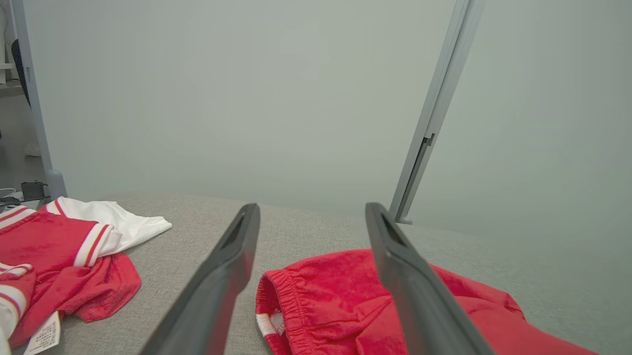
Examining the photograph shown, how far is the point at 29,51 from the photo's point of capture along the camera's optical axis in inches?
23.81

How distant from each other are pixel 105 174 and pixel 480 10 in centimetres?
104.9

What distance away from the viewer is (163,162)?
72.1 centimetres

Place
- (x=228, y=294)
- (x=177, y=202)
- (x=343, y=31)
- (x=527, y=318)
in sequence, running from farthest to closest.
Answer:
(x=343, y=31)
(x=177, y=202)
(x=527, y=318)
(x=228, y=294)

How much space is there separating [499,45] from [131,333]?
34.47 inches

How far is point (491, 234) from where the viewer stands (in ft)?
2.777

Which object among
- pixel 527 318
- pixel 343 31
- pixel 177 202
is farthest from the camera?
pixel 343 31

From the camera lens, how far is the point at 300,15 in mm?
612

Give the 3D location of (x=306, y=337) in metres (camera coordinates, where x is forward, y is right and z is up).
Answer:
(0.202, -0.008, -0.127)

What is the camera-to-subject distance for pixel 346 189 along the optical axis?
0.771 metres

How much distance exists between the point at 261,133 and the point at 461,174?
0.582m

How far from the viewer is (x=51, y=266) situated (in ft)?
0.786

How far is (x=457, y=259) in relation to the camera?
397mm

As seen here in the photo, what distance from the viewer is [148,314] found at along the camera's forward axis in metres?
0.233

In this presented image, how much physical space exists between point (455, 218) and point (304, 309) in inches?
29.81

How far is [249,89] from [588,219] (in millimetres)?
1130

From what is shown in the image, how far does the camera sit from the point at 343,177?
0.757 meters

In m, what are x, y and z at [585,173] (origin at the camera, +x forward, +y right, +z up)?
(0.766, 0.819, 0.015)

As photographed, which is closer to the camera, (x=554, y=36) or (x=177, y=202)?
(x=177, y=202)

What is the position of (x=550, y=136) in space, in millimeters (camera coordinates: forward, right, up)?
(726, 662, 116)

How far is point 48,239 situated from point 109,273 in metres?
0.070

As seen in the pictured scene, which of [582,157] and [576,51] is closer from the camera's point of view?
[576,51]

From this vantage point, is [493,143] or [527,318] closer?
[527,318]
